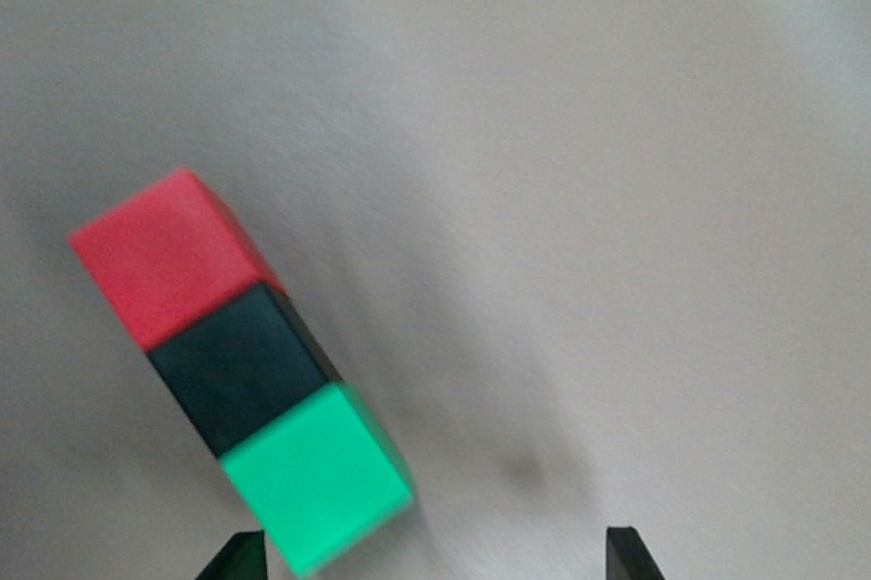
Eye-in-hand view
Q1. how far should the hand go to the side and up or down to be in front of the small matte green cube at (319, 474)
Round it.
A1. Left by 3 centimetres, then up by 3 centimetres.

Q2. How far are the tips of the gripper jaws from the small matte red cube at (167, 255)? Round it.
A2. Approximately 10 centimetres.

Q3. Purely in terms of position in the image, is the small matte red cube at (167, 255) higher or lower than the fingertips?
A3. Higher.

